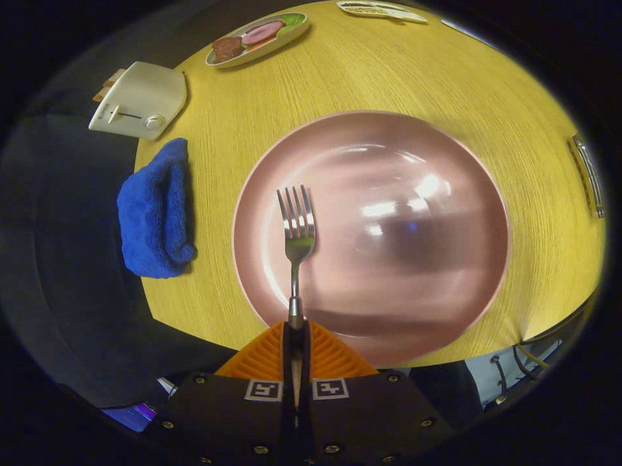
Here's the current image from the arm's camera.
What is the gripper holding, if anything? A metal fork
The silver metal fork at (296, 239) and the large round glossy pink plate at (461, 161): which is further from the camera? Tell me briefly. The silver metal fork is farther.
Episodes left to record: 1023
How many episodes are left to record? 1023 episodes
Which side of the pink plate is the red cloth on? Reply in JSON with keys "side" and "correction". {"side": "left", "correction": "The cloth is blue, not red."}
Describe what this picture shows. A gripper with orange fingers holds a fork over a large pink plate on a yellow wooden table, with a blue cloth, a white toaster and a dish of food nearby.
